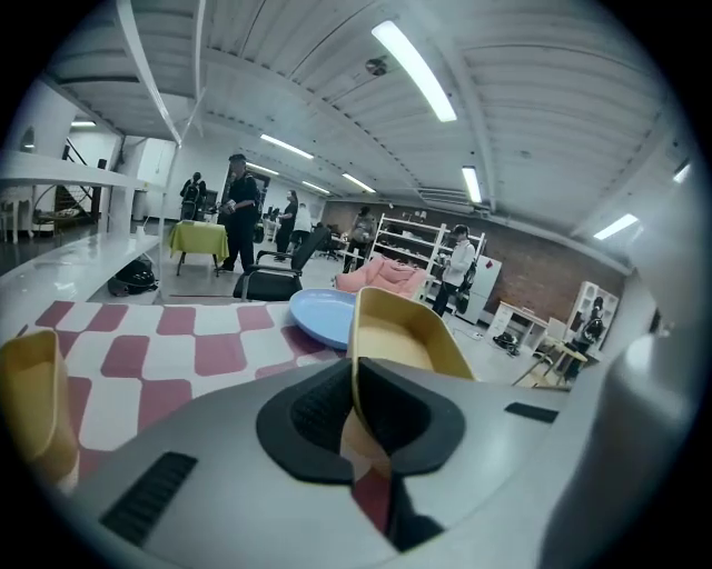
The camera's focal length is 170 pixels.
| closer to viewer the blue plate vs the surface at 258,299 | The blue plate |
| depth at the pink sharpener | Pink sharpener not visible |
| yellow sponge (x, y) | Not visible |
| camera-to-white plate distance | White plate not visible |
